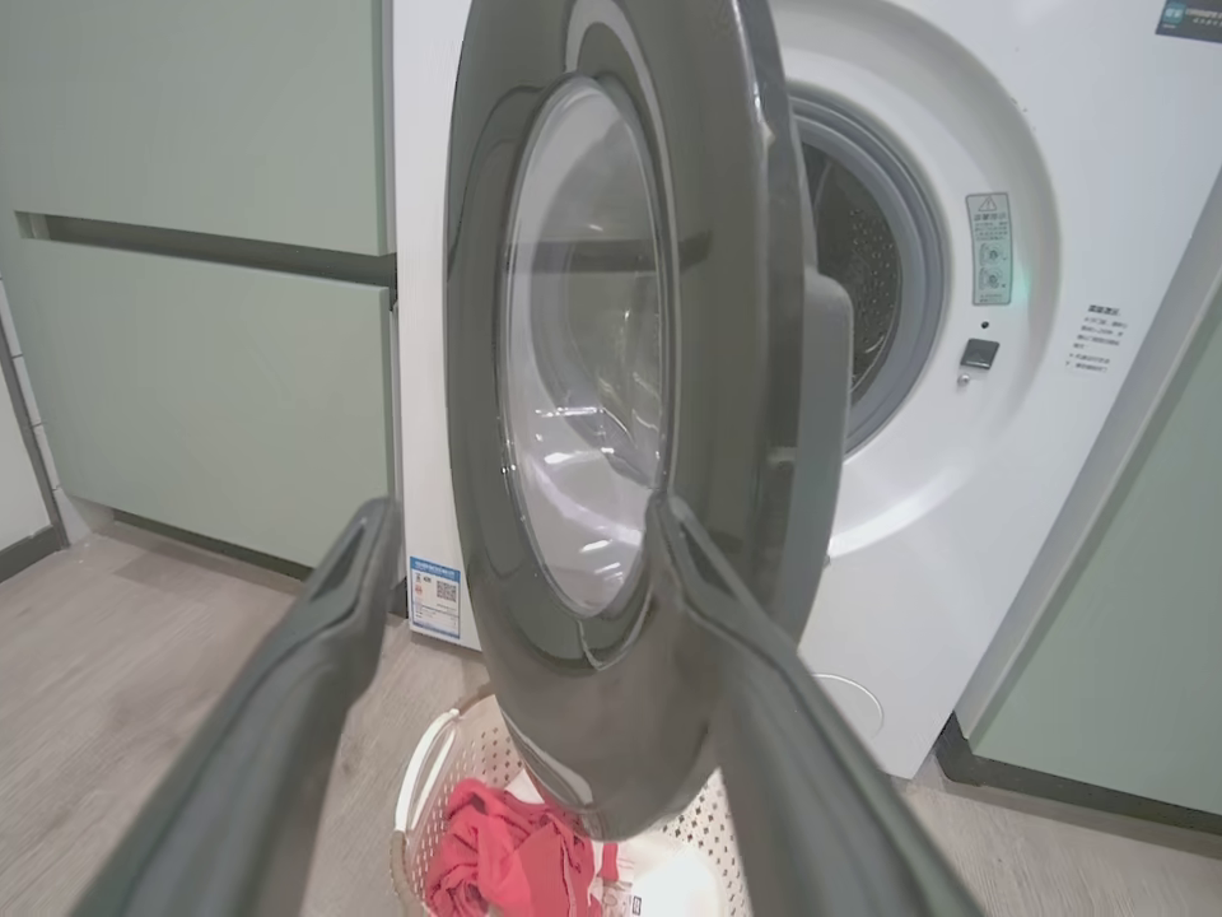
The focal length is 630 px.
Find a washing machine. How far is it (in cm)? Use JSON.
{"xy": [948, 154], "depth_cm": 43.1}
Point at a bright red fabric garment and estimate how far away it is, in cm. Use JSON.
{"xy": [513, 861], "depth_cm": 45.4}
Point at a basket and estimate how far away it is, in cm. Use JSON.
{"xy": [462, 749], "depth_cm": 55.2}
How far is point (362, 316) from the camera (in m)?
0.63
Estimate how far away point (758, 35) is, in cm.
12.3
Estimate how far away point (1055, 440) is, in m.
0.47
